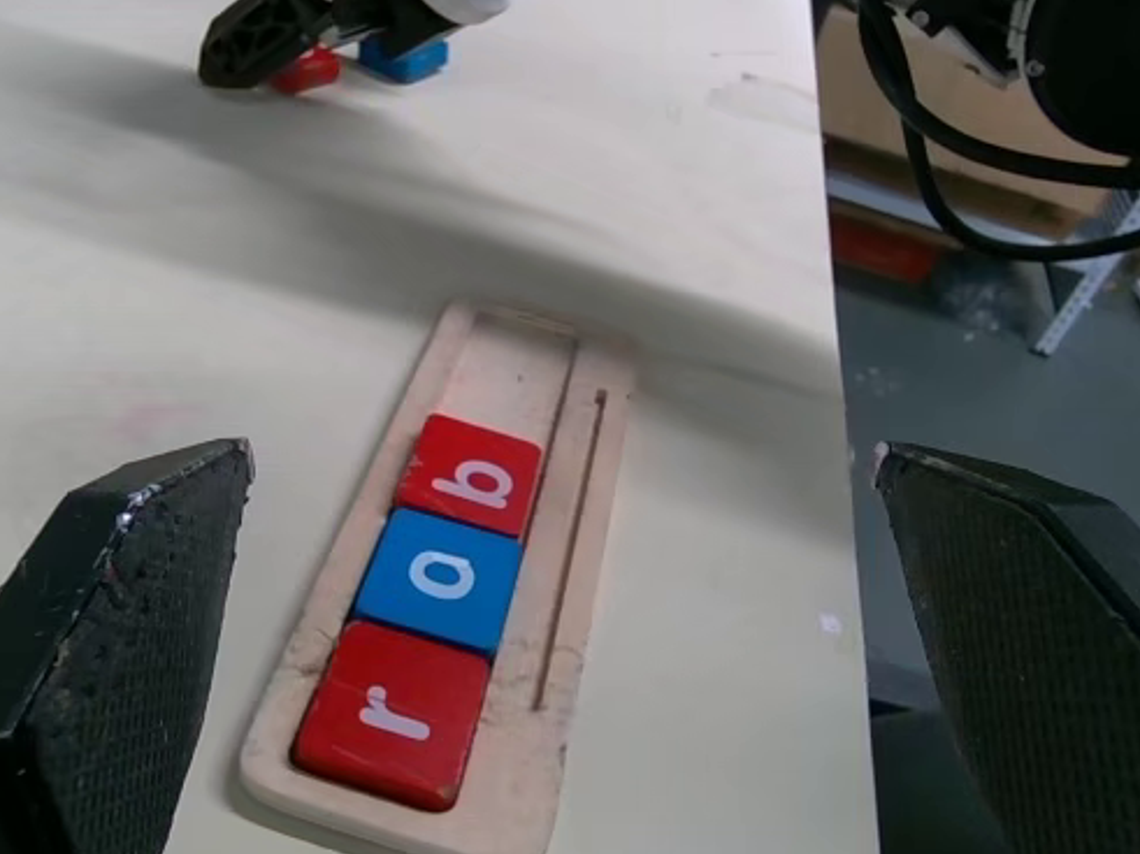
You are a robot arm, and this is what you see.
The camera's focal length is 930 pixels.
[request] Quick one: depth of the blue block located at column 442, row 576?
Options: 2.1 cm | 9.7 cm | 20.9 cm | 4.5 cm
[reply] 20.9 cm
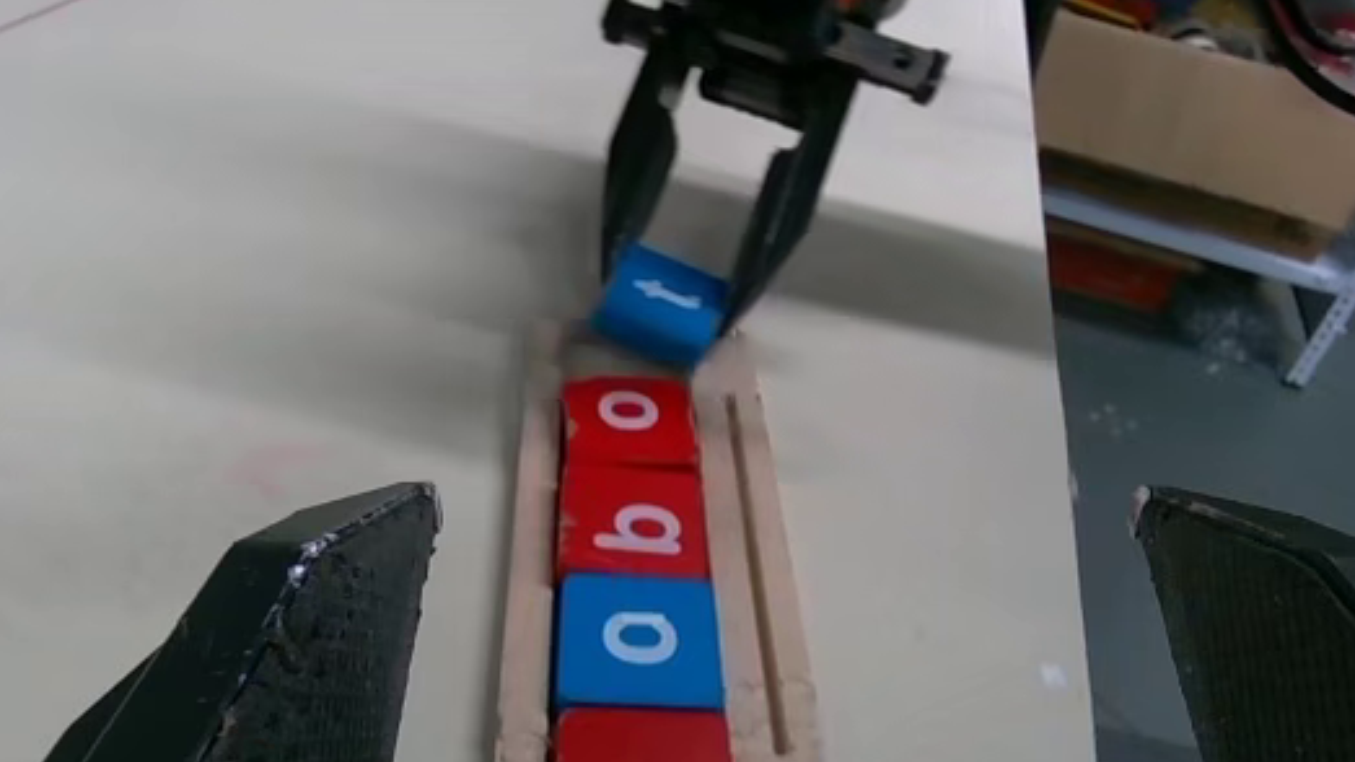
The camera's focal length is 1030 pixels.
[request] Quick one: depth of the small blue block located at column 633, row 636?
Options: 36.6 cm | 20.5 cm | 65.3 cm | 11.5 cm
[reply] 20.5 cm
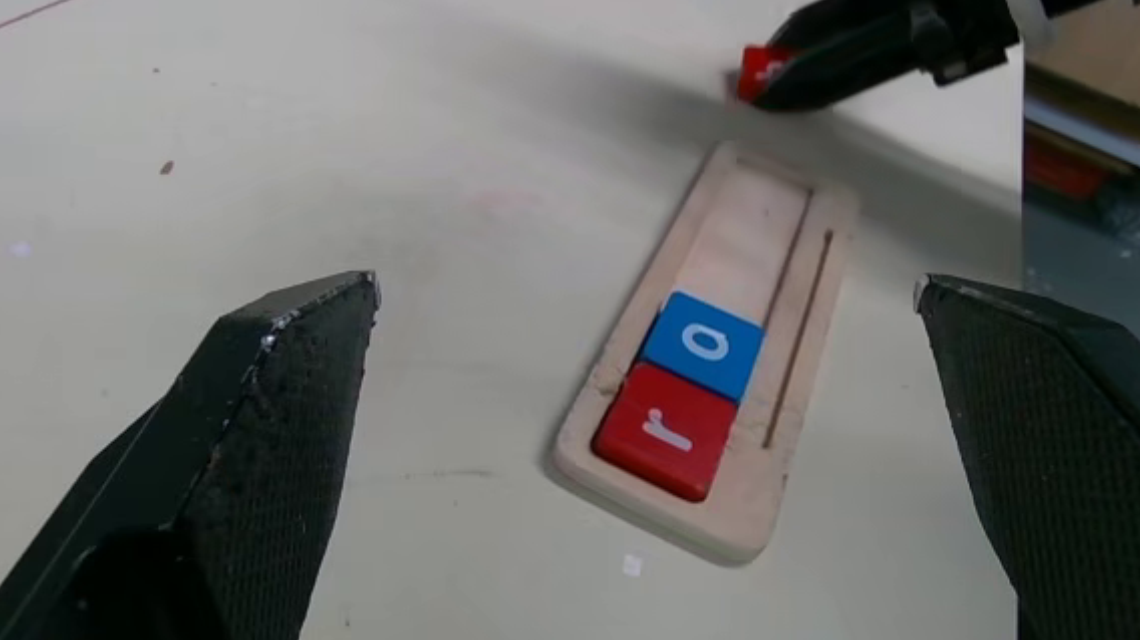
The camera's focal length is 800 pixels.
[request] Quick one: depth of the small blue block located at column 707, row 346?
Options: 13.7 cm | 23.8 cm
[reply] 23.8 cm
